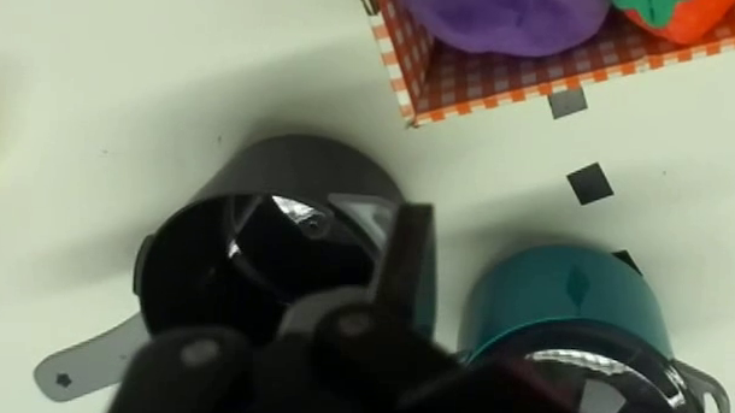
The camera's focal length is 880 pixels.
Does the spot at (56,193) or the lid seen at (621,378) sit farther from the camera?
The spot at (56,193)
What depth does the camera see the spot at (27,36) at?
About 45.5 cm
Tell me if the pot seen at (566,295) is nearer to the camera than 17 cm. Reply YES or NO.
NO
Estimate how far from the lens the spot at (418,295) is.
About 12.9 cm
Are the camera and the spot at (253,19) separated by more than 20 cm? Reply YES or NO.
YES
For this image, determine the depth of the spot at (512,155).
About 44.4 cm
